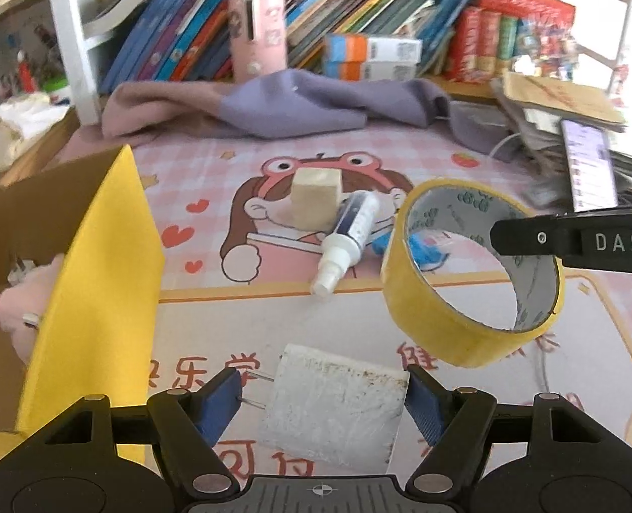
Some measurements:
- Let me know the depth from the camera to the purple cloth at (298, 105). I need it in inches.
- That's 18.0 inches.
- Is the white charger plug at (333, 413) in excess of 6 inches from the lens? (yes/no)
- No.
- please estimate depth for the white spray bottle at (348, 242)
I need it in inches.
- Its depth is about 11.4 inches.
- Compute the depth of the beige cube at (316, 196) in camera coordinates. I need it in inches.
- Maybe 12.5 inches.
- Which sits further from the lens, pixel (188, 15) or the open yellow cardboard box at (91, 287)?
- Pixel (188, 15), it's more distant.
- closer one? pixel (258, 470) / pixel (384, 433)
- Pixel (384, 433) is closer to the camera.
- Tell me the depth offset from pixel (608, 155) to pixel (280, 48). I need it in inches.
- 5.6 inches.
